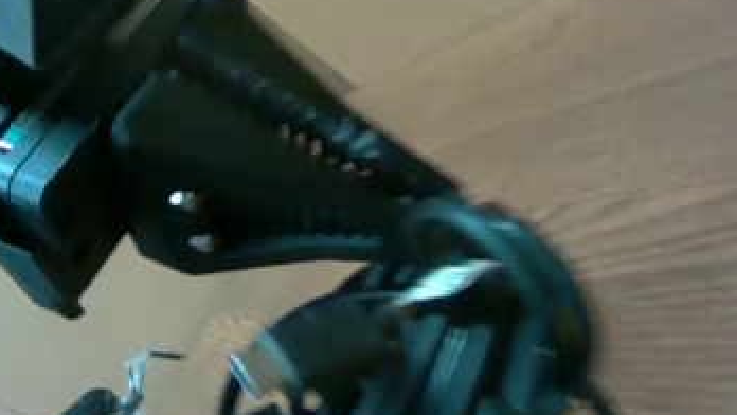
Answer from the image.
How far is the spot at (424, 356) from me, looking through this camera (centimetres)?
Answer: 12.5
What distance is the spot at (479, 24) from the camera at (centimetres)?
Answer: 73.6
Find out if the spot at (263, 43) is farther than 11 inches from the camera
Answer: No
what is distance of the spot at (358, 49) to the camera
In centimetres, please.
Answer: 88.9
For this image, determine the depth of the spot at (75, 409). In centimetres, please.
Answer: 8.3
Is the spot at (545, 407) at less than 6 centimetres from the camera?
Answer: No
